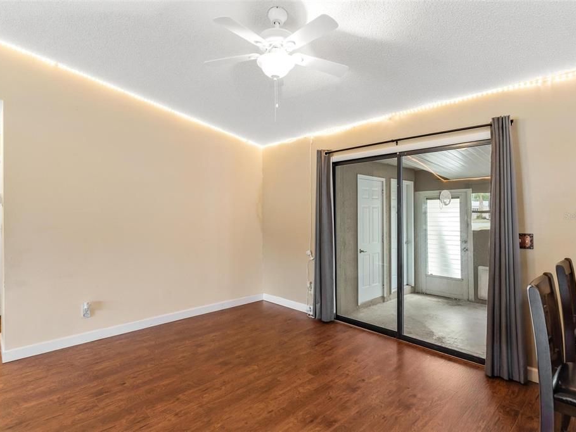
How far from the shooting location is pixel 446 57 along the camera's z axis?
2478 millimetres

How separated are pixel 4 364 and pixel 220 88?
137 inches

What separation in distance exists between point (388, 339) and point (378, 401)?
4.34 feet

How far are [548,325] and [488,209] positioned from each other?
1.66 metres

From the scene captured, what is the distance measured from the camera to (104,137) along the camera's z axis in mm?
3499

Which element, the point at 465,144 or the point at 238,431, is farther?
the point at 465,144

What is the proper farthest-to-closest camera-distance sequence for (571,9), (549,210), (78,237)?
(78,237)
(549,210)
(571,9)

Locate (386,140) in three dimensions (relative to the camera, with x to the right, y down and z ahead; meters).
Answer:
(1.18, -0.90, 3.71)

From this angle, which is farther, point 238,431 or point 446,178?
point 446,178

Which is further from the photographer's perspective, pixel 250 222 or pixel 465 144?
pixel 250 222

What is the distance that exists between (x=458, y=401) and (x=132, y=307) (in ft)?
11.6

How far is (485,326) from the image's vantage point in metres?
3.17

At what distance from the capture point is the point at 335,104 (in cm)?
346

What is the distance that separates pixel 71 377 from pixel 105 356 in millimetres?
412

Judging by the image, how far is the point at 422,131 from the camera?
342 cm

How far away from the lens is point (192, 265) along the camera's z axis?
4.32m

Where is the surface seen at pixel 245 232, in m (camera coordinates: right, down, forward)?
(-0.72, 0.28, 5.04)

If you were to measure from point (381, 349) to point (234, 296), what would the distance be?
2424 mm

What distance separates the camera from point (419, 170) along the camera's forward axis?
3617 millimetres

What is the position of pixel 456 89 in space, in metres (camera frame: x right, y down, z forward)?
(1.60, -1.20, 2.97)

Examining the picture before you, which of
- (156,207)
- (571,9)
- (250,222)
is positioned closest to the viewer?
(571,9)

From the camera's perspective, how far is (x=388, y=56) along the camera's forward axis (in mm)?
2494

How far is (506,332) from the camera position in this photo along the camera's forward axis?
272cm
